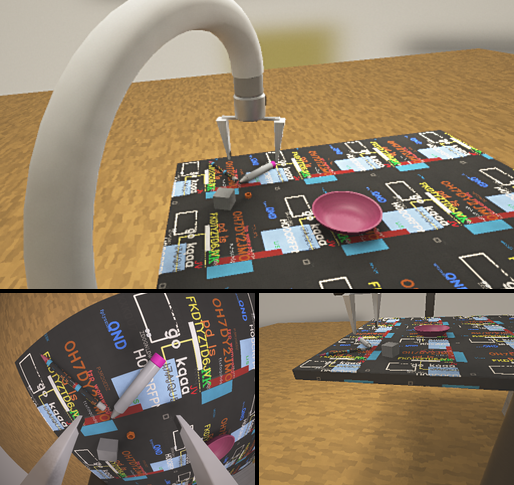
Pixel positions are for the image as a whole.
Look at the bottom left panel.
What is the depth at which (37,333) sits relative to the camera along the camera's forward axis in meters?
0.696

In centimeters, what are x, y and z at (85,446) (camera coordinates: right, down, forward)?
(-9.0, 12.3, 22.5)

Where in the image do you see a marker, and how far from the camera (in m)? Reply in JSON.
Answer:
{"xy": [138, 384], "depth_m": 0.146}

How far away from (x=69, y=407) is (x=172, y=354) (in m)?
0.182

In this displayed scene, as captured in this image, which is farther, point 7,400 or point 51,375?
point 7,400

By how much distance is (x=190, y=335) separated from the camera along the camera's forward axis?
13.2 cm

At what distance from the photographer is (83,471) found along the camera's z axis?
1471 millimetres

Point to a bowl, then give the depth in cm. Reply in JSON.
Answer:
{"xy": [221, 445], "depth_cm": 21.5}

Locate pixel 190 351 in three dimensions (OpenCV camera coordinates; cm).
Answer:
(8.6, -5.0, 14.1)

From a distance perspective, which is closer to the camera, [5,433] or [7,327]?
[7,327]

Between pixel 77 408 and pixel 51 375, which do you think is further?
pixel 77 408

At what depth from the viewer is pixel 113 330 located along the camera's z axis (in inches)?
5.35

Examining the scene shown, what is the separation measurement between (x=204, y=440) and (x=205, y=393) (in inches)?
4.92

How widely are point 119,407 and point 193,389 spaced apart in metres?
0.115

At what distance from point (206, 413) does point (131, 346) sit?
0.574ft

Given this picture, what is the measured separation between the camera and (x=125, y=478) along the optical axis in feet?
0.937

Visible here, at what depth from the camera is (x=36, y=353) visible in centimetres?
14.8

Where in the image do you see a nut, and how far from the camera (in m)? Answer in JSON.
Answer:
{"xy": [130, 437], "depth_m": 0.202}

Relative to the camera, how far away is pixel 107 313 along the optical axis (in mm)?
126

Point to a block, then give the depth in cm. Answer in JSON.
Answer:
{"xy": [108, 450], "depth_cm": 18.6}

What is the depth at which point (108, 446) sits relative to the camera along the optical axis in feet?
0.634

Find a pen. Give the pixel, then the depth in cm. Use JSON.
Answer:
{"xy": [73, 383], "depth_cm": 15.7}
